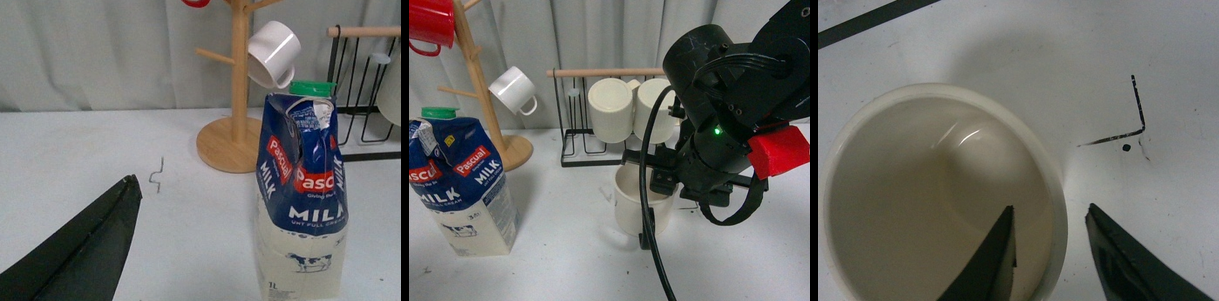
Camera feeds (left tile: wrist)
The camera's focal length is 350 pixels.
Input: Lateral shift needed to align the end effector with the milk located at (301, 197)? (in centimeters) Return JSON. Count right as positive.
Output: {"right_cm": 3.0}
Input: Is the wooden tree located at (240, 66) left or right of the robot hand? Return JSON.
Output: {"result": "left"}
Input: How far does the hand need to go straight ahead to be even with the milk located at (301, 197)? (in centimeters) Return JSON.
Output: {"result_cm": 9.6}
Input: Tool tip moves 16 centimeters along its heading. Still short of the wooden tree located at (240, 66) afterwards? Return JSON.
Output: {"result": true}
